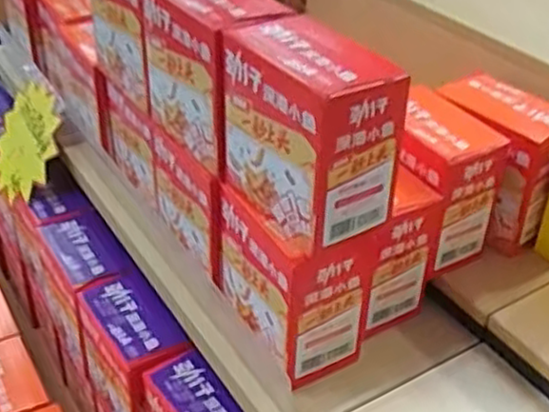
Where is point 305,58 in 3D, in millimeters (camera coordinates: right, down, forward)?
(21, -98, 478)

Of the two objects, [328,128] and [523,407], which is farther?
[523,407]

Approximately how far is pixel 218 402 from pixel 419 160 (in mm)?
268

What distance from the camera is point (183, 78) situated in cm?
59.2

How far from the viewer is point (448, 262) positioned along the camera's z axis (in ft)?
2.09

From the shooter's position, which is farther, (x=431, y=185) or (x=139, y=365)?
(x=139, y=365)

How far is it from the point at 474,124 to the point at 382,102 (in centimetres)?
23.9

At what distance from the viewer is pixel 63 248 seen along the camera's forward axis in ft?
2.64

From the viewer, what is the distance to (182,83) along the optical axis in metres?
0.60

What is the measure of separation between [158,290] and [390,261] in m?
0.26

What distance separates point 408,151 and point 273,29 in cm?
15.0

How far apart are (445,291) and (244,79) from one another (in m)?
0.27

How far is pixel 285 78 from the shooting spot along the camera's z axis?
0.47 metres

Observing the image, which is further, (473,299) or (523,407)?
(473,299)

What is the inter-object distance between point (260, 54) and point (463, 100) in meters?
0.26

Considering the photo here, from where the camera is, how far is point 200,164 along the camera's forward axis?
23.97 inches

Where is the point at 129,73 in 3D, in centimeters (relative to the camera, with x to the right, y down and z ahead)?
(-13.8, -12.7, 71.3)

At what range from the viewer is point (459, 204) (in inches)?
23.65

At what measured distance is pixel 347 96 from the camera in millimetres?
442

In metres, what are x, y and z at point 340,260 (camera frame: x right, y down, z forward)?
(0.047, 0.039, 0.518)

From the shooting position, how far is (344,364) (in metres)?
0.59

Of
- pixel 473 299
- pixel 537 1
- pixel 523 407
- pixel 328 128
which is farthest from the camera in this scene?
pixel 537 1

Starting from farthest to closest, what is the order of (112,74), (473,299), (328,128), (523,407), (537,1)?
(537,1)
(112,74)
(473,299)
(523,407)
(328,128)
